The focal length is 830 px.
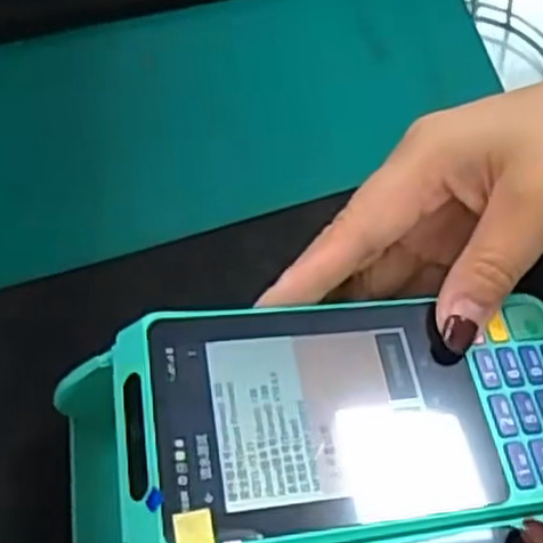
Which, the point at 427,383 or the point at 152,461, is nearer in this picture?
the point at 152,461

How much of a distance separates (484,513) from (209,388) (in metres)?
0.09

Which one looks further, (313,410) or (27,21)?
(27,21)

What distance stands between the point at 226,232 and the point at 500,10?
110.8 centimetres

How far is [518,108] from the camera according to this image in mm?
276

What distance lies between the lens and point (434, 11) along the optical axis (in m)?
0.43

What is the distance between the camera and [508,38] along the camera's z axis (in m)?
1.34

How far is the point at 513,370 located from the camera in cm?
27.3

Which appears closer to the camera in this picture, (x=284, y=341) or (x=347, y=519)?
(x=347, y=519)

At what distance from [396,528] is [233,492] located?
0.05 metres

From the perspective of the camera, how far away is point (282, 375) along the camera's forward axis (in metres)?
0.26

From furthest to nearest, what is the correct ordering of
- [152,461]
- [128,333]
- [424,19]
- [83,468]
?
[424,19] > [83,468] > [128,333] > [152,461]

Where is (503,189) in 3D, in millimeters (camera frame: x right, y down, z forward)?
(76, -27, 267)

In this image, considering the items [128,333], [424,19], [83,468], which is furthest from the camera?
[424,19]

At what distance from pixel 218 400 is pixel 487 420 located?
85 mm

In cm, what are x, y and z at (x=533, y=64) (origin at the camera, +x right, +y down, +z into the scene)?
(44.8, -35.3, 137.0)

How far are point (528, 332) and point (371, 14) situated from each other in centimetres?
21.7

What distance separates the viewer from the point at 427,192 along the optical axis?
27.1 cm

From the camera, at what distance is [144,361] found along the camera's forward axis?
0.26 m

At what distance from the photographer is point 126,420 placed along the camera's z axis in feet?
0.82

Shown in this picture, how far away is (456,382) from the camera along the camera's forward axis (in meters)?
0.27

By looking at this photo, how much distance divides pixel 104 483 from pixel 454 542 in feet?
0.38

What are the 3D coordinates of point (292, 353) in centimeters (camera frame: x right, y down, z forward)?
(0.7, 2.5, 26.5)
